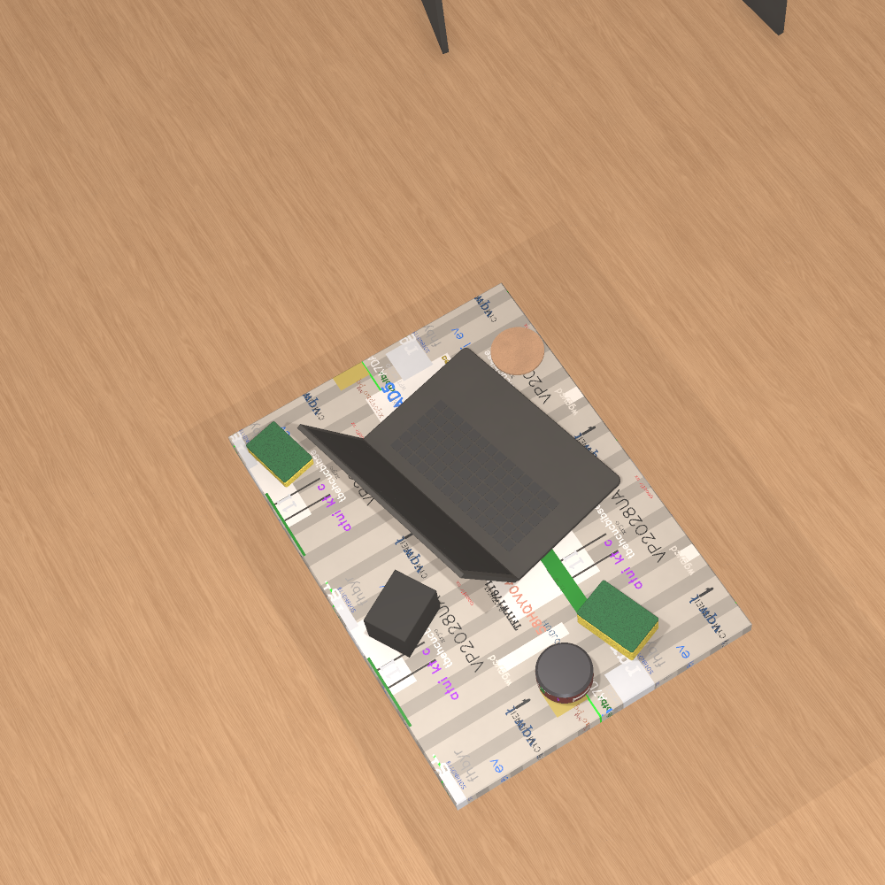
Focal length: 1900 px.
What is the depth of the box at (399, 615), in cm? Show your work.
True size: about 10.7 cm
Edges: (383, 643), (420, 582)
Apparent size = sqrt((420 - 383)^2 + (643 - 582)^2) = 71 px
Distance from the camera = focal length * true size / apparent size = 1900 * 10.7 / 71 = 286.3 cm
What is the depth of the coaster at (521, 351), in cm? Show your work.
True size: about 8.5 cm
Edges: (490, 351), (543, 351)
Apparent size = 543 - 490 = 53 px
Distance from the camera = focal length * true size / apparent size = 1900 * 8.5 / 53 = 304.7 cm
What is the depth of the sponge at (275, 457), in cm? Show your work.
True size: about 6.3 cm
Edges: (266, 468), (293, 439)
Apparent size = sqrt((293 - 266)^2 + (468 - 439)^2) = 40 px
Distance from the camera = focal length * true size / apparent size = 1900 * 6.3 / 40 = 299.2 cm
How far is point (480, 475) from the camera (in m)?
2.944
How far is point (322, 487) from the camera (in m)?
2.974
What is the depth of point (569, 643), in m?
2.789
